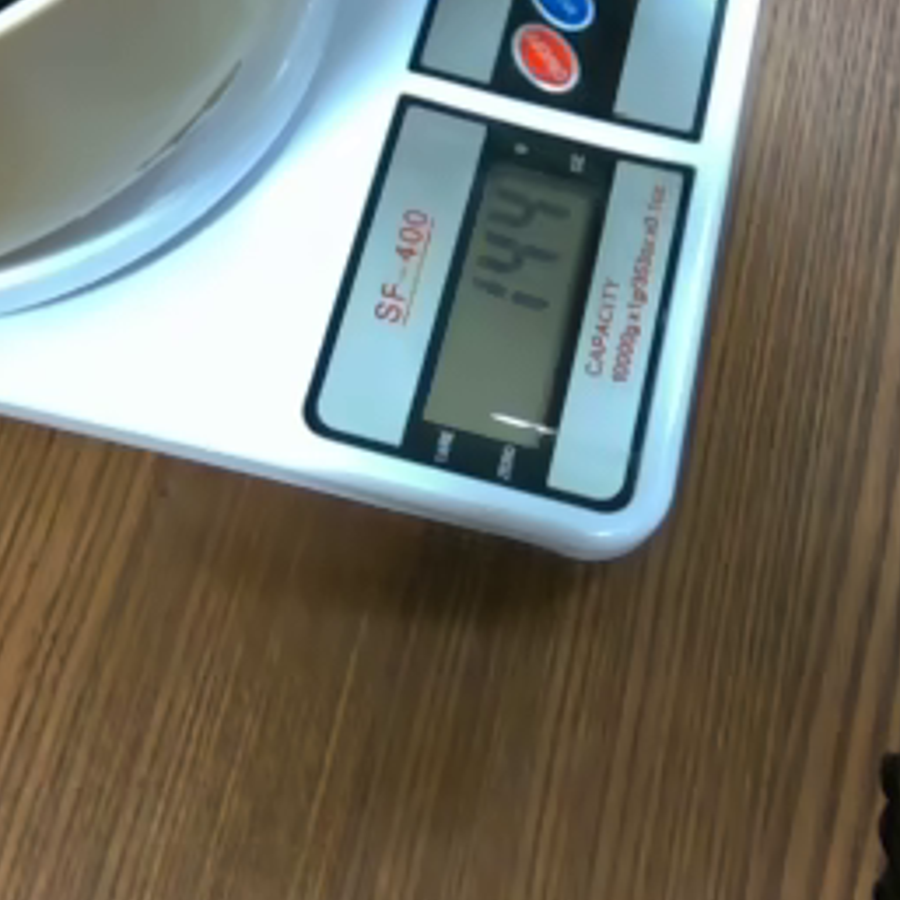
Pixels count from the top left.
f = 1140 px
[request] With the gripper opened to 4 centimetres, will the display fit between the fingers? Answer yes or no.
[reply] yes
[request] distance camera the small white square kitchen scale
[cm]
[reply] 19.7
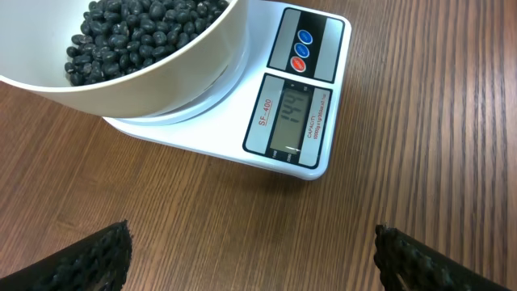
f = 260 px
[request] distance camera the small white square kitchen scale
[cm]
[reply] 19.7
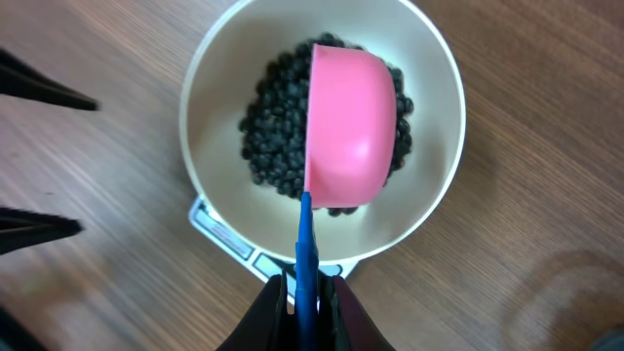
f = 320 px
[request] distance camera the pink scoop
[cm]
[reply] 14.8
